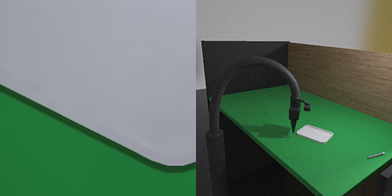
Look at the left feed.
Tell me the distance from the camera to the spot at pixel (178, 191). Give it in mm. Just the number. 157
the depth at the spot at pixel (145, 151) in mm? Just the number. 146
Straight-line distance, the spot at pixel (178, 191) to the spot at pixel (103, 75) in mm? Just the number. 67
Let me know the depth of the spot at pixel (134, 9). Give it in mm. Just the number. 148
